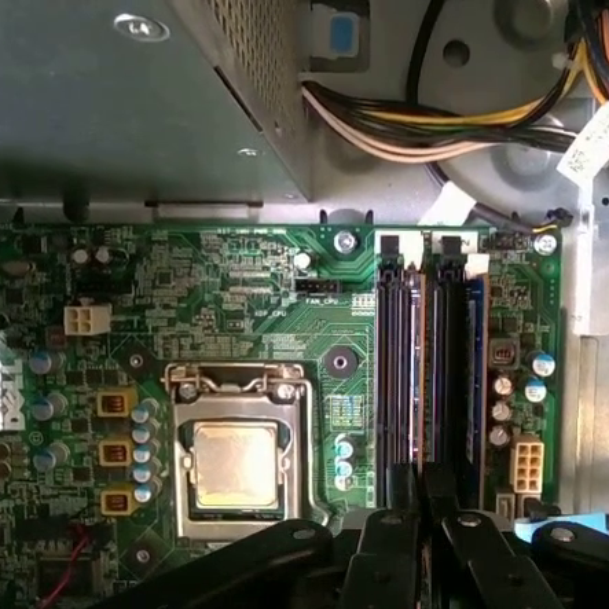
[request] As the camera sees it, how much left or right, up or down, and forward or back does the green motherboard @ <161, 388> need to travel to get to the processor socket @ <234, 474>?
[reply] right by 27 millimetres, then down by 32 millimetres, then back by 1 millimetre
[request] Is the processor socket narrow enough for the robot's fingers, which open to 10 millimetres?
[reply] no
